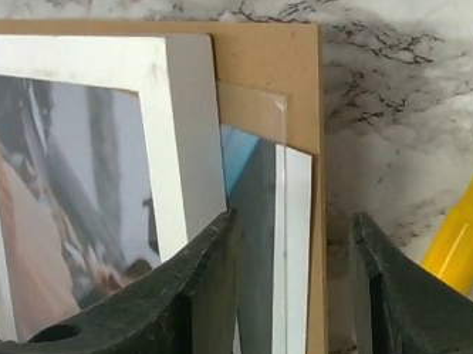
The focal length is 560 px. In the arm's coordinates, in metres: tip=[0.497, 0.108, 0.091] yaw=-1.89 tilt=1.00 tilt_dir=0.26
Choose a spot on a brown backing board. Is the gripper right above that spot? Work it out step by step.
Brown backing board: at (272, 57)
Spot straight below the gripper: (429, 188)
Gap right in the picture: about -0.035 m
Gap up in the picture: about 0.048 m
Picture right, in the arm's axes = (cos(yaw), sin(yaw)) = (cos(-1.89), sin(-1.89)) = (-0.314, -0.949)
Picture up, in the arm's axes = (-sin(yaw), cos(yaw)) = (0.949, -0.314)
Move = gap right * picture right + gap up * picture up = -0.035 * (-0.314, -0.949) + 0.048 * (0.949, -0.314) = (0.057, 0.018) m
Target = tip + move = (0.497, 0.108) + (0.057, 0.018) = (0.554, 0.126) m
Length of the move = sqrt(0.057^2 + 0.018^2) = 0.060 m
Lined up (within 0.02 m)? 0.060 >= 0.02, so no
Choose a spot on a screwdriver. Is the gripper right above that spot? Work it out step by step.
Screwdriver: at (468, 239)
Spot straight below the gripper: (429, 188)
Gap right in the picture: about 0.022 m
Gap up in the picture: about -0.013 m
Picture right, in the arm's axes = (cos(yaw), sin(yaw)) = (cos(-1.89), sin(-1.89)) = (-0.314, -0.949)
Picture up, in the arm's axes = (-sin(yaw), cos(yaw)) = (0.949, -0.314)
Move = gap right * picture right + gap up * picture up = 0.022 * (-0.314, -0.949) + (-0.013) * (0.949, -0.314) = (-0.019, -0.017) m
Target = tip + move = (0.497, 0.108) + (-0.019, -0.017) = (0.478, 0.091) m
Length of the move = sqrt((-0.019)^2 + (-0.017)^2) = 0.025 m
Lined up (within 0.02 m)? 0.025 >= 0.02, so no
